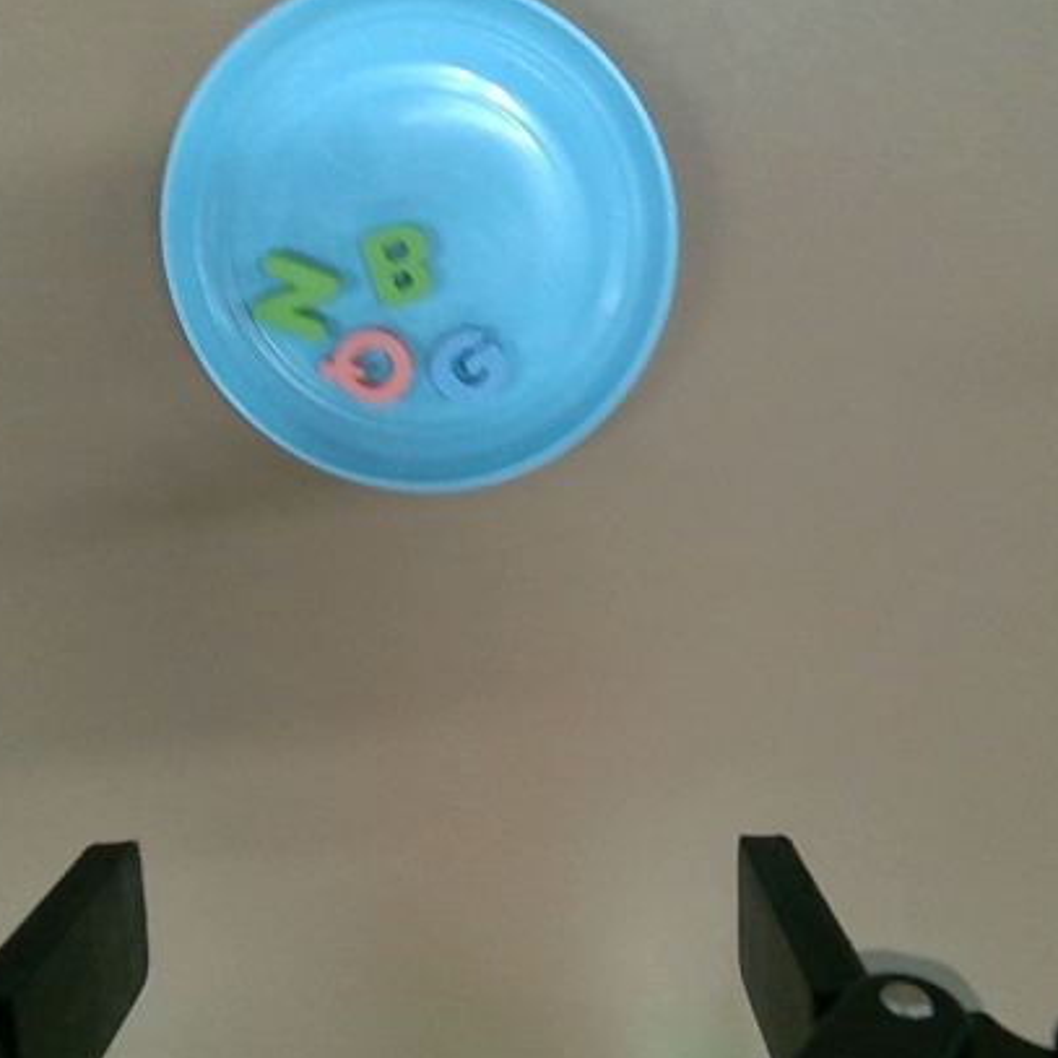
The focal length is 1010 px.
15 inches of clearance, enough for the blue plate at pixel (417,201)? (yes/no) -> Yes.
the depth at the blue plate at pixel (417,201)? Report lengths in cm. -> 40 centimeters.
